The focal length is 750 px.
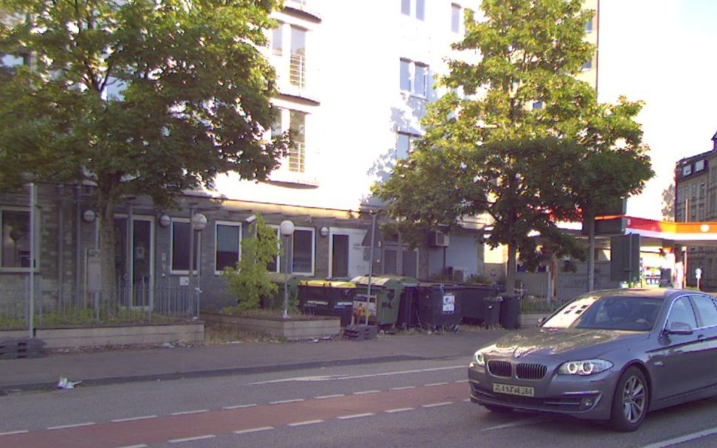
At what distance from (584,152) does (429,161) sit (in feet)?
14.3

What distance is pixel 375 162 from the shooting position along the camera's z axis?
27895 mm

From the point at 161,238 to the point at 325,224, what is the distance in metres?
6.26

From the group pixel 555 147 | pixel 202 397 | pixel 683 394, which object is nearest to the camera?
pixel 683 394

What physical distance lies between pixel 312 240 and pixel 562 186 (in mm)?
8530

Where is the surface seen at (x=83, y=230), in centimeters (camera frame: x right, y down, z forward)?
(-746, 17, 2023)

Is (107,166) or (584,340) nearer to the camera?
(584,340)

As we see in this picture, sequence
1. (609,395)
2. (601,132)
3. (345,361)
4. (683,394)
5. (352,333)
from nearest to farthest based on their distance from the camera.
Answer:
(609,395)
(683,394)
(345,361)
(352,333)
(601,132)

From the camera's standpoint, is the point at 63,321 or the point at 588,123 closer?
the point at 63,321

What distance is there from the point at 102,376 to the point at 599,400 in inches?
301

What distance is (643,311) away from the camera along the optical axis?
418 inches

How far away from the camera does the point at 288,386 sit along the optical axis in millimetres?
10831

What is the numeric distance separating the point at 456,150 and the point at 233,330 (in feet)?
29.9

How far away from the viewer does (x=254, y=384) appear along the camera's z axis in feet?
36.1

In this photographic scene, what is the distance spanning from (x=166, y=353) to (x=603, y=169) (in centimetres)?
1383

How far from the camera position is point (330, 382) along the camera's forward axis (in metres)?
11.3

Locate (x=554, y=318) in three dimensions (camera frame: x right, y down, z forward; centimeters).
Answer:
(252, 117, 957)

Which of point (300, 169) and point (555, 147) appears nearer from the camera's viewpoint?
point (555, 147)

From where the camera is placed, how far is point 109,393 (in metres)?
10.1

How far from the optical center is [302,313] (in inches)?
724

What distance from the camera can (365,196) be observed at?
90.3 ft

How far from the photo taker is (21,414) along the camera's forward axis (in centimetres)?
831

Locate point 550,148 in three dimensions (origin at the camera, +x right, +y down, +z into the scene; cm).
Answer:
(555, -208, 2186)
